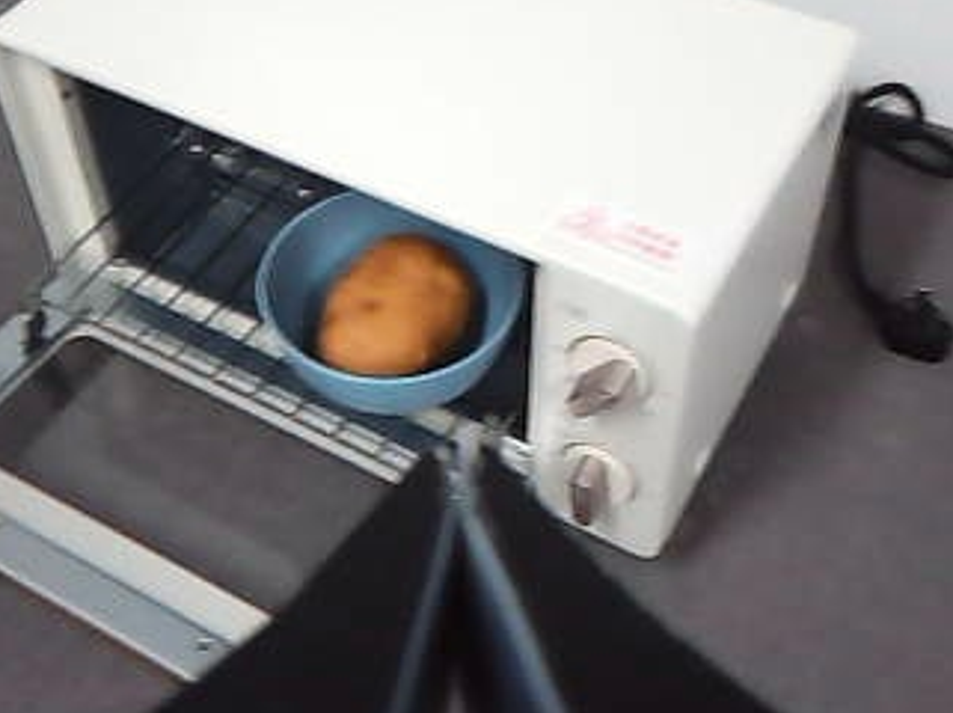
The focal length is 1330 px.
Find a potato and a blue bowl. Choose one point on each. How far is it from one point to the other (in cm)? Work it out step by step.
Potato: at (396, 316), depth: about 59.0 cm
Blue bowl: at (331, 233), depth: about 62.7 cm
Offset in the image plane: about 4.9 cm
Depth offset = 62.7 - 59.0 = 3.7 cm
Total distance = sqrt(offset in the image plane^2 + depth offset^2) = sqrt(4.9^2 + 3.7^2) = 6.1 cm
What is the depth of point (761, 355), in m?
0.711
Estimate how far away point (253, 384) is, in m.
0.718
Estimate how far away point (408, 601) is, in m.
0.096
